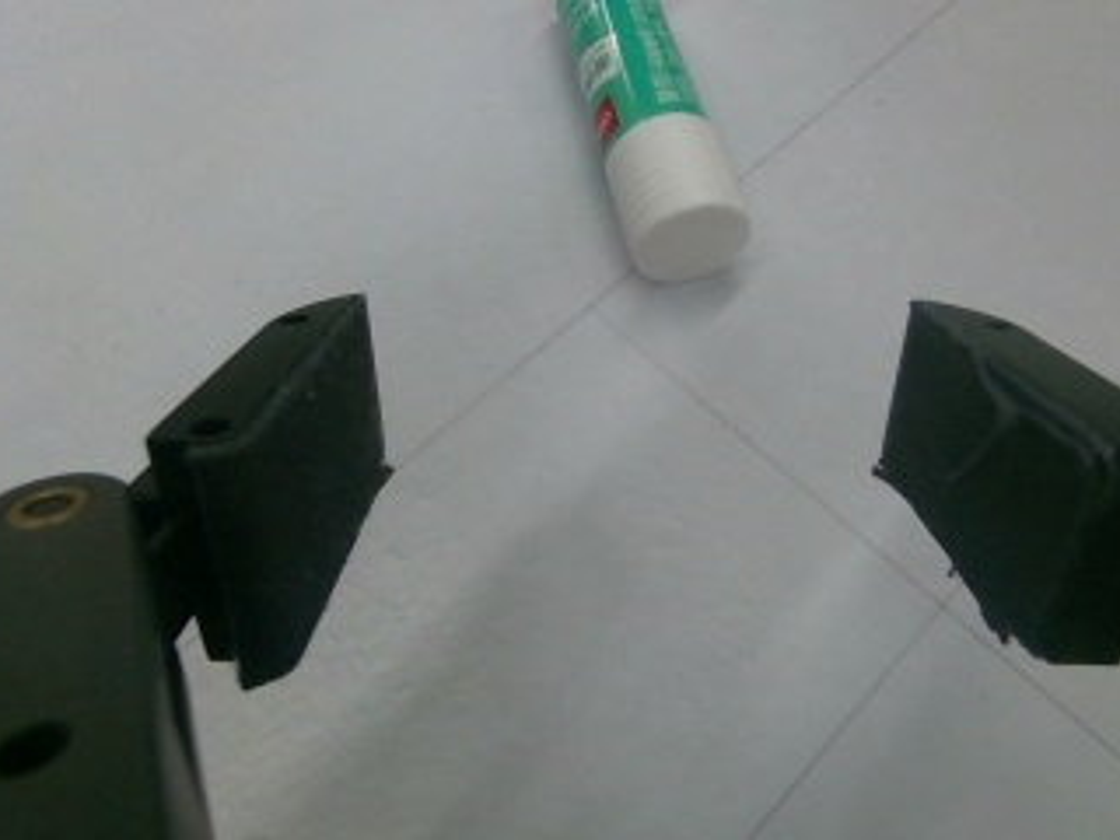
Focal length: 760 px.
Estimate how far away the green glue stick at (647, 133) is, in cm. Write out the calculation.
Physical size ≈ 2.2 cm
Edge pixels: (603, 147), (703, 116)
Apparent size = sqrt((703 - 603)^2 + (147 - 116)^2) = 105 px
Depth = focal length * physical size / apparent size = 760 * 2.2 / 105 = 15.9 cm
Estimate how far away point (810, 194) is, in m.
0.180
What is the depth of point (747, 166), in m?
0.184
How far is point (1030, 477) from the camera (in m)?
0.079
